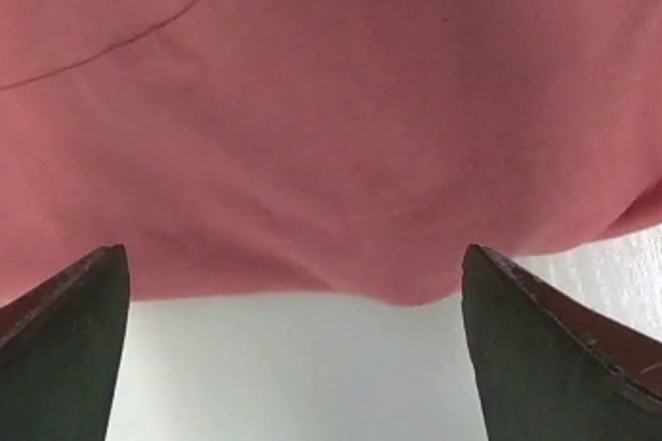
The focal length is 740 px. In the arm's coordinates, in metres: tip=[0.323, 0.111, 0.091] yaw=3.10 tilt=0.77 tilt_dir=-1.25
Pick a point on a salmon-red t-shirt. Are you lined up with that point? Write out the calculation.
Salmon-red t-shirt: at (252, 4)
Spot straight below the gripper: (371, 181)
Gap right in the picture ≈ -0.036 m
Gap up in the picture ≈ 0.052 m
Picture right, in the arm's axes = (cos(yaw), sin(yaw)) = (cos(3.10), sin(3.10)) = (-0.999, 0.042)
Picture up, in the arm's axes = (-sin(yaw), cos(yaw)) = (-0.042, -0.999)
Move = gap right * picture right + gap up * picture up = -0.036 * (-0.999, 0.042) + 0.052 * (-0.042, -0.999) = (0.034, -0.053) m
Goal = tip + move = (0.323, 0.111) + (0.034, -0.053) = (0.357, 0.058) m
Distance to move = sqrt(0.034^2 + (-0.053)^2) = 0.063 m
Lined up (within 0.02 m)? 0.063 >= 0.02, so no
